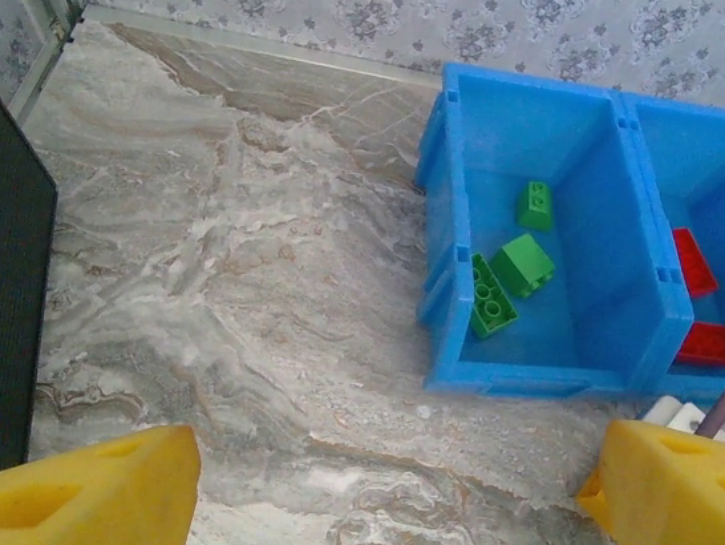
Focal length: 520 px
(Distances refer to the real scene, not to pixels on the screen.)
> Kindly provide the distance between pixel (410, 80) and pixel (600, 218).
256 mm
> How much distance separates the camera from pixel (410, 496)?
367 mm
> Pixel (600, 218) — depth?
417 mm
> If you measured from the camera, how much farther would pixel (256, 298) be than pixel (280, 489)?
57 mm
